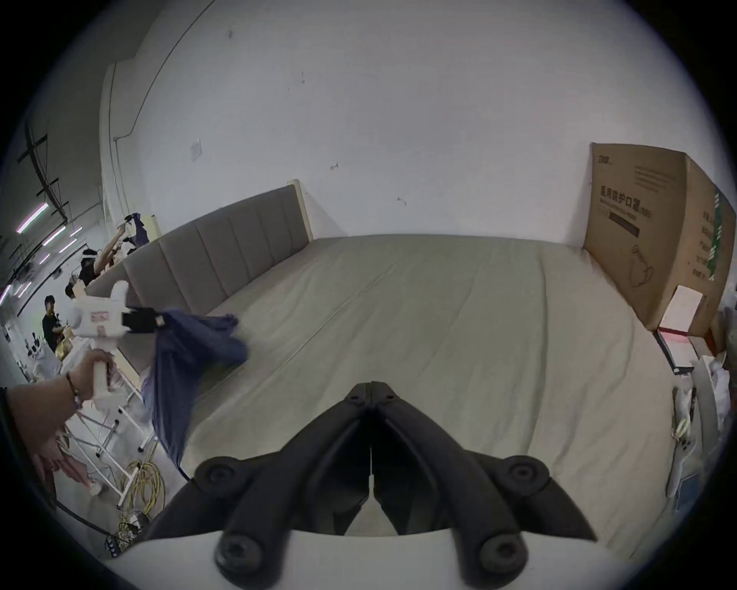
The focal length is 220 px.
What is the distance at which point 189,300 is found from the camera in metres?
0.628

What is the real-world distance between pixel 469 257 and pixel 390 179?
535 millimetres

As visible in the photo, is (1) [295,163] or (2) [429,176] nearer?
(2) [429,176]

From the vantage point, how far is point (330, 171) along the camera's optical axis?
1025mm

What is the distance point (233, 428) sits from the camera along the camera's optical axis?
0.306 m

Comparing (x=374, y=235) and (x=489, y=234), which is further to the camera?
(x=374, y=235)

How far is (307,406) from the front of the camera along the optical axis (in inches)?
13.53

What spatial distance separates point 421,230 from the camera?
40.24 inches

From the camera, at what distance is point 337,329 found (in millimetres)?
511

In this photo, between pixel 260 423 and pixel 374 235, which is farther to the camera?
pixel 374 235

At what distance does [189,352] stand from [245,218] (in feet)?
2.163

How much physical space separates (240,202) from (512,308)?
42.78 inches

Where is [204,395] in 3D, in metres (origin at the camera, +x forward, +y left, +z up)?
(0.374, 0.376, -0.230)

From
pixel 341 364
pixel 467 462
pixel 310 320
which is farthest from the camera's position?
pixel 310 320

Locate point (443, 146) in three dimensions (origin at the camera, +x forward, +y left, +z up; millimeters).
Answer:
(762, -321, 640)

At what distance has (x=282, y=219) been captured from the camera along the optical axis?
1.038 metres

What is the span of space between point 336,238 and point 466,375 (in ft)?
3.340

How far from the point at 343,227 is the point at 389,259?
1.629 ft

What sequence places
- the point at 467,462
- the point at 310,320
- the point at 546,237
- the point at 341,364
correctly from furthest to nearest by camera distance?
the point at 546,237
the point at 310,320
the point at 341,364
the point at 467,462

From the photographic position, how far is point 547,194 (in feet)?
2.192

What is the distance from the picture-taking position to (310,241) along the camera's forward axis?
1.274 m

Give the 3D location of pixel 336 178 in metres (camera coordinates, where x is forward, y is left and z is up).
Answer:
(1.031, 0.166, 0.615)

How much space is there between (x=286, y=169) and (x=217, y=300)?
861 millimetres
